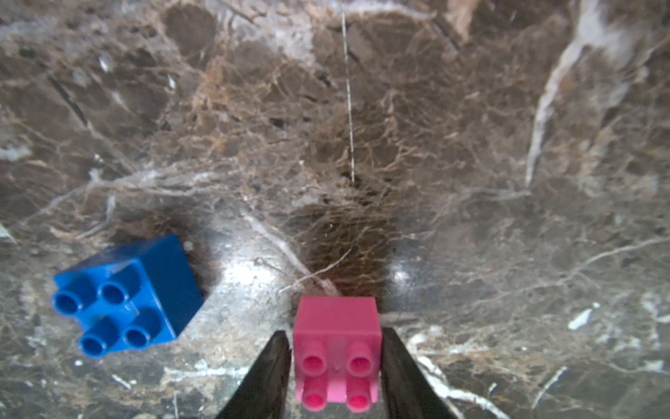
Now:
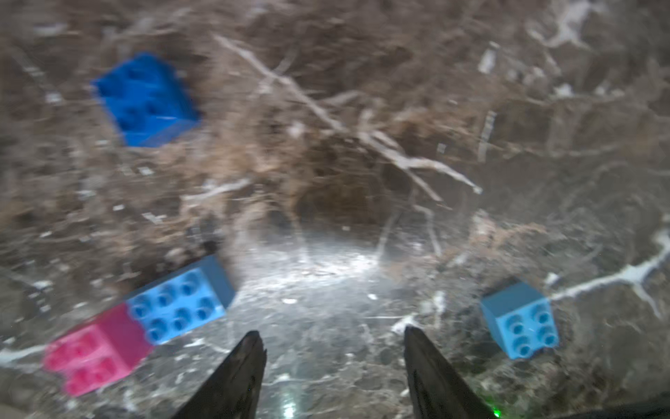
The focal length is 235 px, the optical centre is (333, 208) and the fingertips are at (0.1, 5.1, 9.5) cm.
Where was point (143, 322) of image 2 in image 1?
out of view
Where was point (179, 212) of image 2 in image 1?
[159, 382]
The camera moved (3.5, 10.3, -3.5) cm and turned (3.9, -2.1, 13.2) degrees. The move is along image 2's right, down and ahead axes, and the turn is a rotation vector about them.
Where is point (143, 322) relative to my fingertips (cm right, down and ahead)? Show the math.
Match in image 1: out of view, so can't triangulate
Depth ~ 13.8 cm
Right of the camera ~ -11.2 cm
Down from the camera ~ 6.3 cm
From the fingertips = (right, down, depth) - fingertips = (-11.2, 6.3, 13.8) - (0.1, 5.1, 9.5) = (-11.3, 1.2, 4.3) cm
Between the fingers? no
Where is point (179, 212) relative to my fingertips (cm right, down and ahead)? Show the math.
Match in image 1: (159, 382)
Lens distortion: small
With the camera's turn undone = (159, 382) rotated by (-3.9, 2.1, -13.2) degrees = (209, 440)
Shift in y = 440 - 212 = 228 px
Pixels from centre = 440 - 208 = 232 px
Depth = (focal length * move down - pixels from centre * move ahead) / shift = (235 * 10.3 - 232 * (-3.5)) / 228 = (2420.5 - (-812)) / 228 = 3232.5 / 228 = 14.2 cm
Right of the camera = (x - centre x) * depth / focal length = (179 - 333) * 14.2 / 235 = -9.3 cm
Down from the camera = (y - centre y) * depth / focal length = (212 - 208) * 14.2 / 235 = 0.2 cm
From the fingertips = (right, down, depth) - fingertips = (-9.3, 0.2, 14.2) - (0.1, 5.1, 9.5) = (-9.4, -4.9, 4.7) cm
Between the fingers? no
